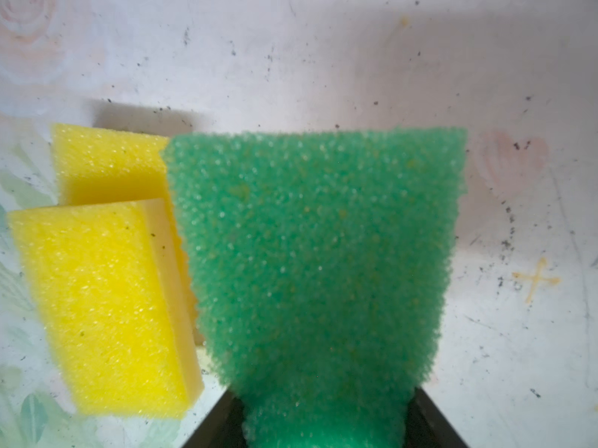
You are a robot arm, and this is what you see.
Estimate the yellow rectangular foam sponge at (95, 252)'s real width, not how big it looks in the image. (Unit: millimeters) Leave out the unit.
75
